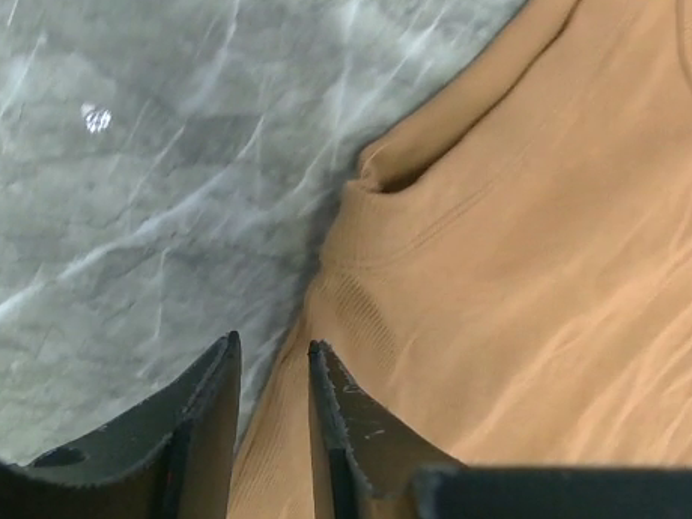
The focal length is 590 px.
Operator: Give the 3D distance separating the spot at (x=610, y=72) and the spot at (x=59, y=190). I need it in inches. Reply in plain English.
Robot: The distance of the spot at (x=610, y=72) from the spot at (x=59, y=190) is about 7.2in.
Operator: Quick one: depth of the spot at (x=464, y=223) in inches? Reply in plain English.
Robot: The spot at (x=464, y=223) appears at a camera distance of 8.2in.
Operator: I want to know how far the spot at (x=325, y=406) is from the camera. I need it in inches. Reply in plain English.
Robot: Along the camera's viewing axis, the spot at (x=325, y=406) is 3.9in out.
Operator: Tell me how far into the scene the spot at (x=59, y=190) sits, measured from the camera. I need it in inches. Reply in plain English.
Robot: Measured from the camera, the spot at (x=59, y=190) is 5.6in away.
Operator: If I'm looking through this camera, how far away is the spot at (x=306, y=205) in inches? Reply in plain English.
Robot: The depth of the spot at (x=306, y=205) is 6.9in.
Operator: Is the spot at (x=306, y=449) less than 18in out from the lens? Reply YES or NO.
Robot: YES.
